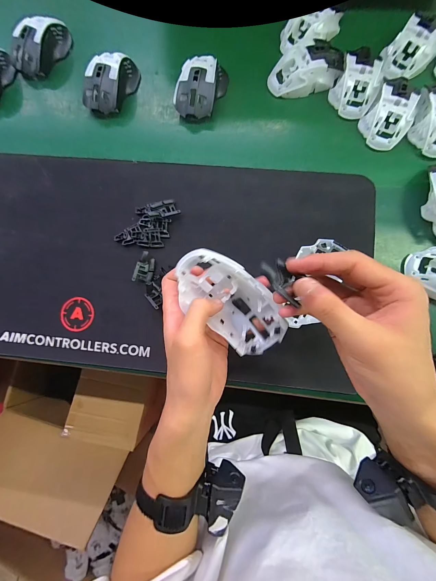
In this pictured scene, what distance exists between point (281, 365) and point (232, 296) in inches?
5.78

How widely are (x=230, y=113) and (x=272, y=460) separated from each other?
529 mm

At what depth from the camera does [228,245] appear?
354 millimetres

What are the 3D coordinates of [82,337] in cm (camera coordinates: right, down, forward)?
(-19.1, 6.6, 35.2)

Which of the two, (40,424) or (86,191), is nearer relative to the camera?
(86,191)

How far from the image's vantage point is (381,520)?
0.766 feet

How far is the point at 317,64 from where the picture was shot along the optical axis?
367mm

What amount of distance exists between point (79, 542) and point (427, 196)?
0.853 metres

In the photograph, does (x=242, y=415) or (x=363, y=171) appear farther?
(x=242, y=415)

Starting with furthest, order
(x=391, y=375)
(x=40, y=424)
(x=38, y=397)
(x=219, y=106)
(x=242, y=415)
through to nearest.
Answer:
1. (x=38, y=397)
2. (x=40, y=424)
3. (x=242, y=415)
4. (x=219, y=106)
5. (x=391, y=375)

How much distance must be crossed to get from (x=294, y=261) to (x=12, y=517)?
29.87 inches

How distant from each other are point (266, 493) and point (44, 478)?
0.539 metres

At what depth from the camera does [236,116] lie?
0.392m

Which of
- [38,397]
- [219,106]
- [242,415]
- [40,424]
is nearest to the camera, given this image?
[219,106]

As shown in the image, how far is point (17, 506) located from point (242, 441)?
0.520m

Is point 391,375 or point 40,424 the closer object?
point 391,375

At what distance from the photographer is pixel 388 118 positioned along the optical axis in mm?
356

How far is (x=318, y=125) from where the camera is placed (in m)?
0.383

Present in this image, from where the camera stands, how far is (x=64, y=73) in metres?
0.432

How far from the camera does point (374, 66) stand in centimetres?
35.8

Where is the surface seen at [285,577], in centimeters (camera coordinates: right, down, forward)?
(5.3, 22.5, 19.6)

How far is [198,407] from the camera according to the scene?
8.63 inches

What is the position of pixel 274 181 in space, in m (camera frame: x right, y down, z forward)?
(0.082, -0.160, 0.365)
